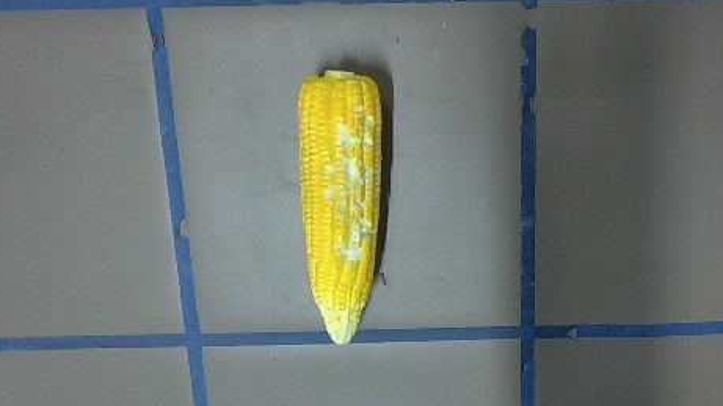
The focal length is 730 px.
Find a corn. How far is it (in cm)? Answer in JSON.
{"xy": [337, 102], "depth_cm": 43.3}
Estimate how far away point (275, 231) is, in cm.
49.9
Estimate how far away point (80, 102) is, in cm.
47.3
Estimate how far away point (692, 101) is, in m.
0.480
